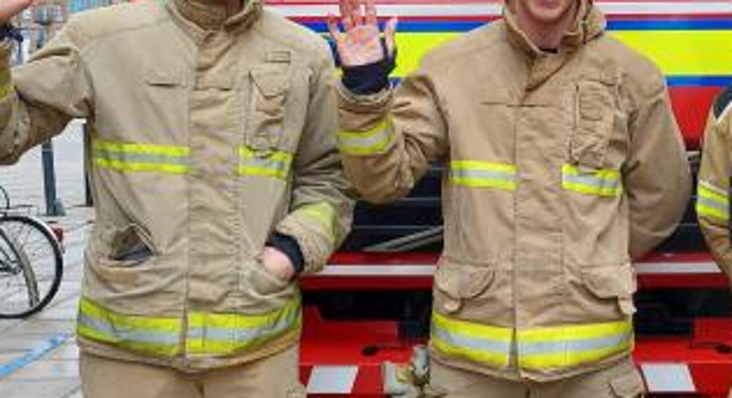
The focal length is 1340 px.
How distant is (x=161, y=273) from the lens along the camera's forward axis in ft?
9.63

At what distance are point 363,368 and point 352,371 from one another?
1.1 inches

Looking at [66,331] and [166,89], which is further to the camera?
[66,331]

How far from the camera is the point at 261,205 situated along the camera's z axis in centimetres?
299

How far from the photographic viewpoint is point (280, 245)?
9.78 ft

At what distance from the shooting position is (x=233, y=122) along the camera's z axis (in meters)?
2.97

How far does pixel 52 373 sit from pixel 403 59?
4080 millimetres

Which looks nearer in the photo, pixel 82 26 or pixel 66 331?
pixel 82 26

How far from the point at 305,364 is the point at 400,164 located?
681 millimetres

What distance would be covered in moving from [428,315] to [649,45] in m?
0.88

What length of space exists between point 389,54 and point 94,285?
2.72 feet

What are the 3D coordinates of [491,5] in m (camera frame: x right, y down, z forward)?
(0.31, -0.48, 3.33)

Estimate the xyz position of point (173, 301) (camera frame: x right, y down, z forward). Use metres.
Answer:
(-0.41, 0.22, 2.92)

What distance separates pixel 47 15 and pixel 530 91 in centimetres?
4049

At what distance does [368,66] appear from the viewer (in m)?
2.77

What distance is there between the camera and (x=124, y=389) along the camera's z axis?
9.90 ft

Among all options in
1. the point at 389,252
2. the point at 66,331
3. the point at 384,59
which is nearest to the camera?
the point at 384,59

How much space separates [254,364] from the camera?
9.93 feet

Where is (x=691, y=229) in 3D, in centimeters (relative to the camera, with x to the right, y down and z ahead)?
(81, 8, 331)

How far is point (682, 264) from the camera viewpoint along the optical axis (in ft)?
10.8

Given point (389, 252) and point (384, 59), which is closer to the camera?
point (384, 59)

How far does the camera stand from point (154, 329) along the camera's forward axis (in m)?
2.94

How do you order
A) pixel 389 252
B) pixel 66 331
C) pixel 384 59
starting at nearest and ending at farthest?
pixel 384 59, pixel 389 252, pixel 66 331
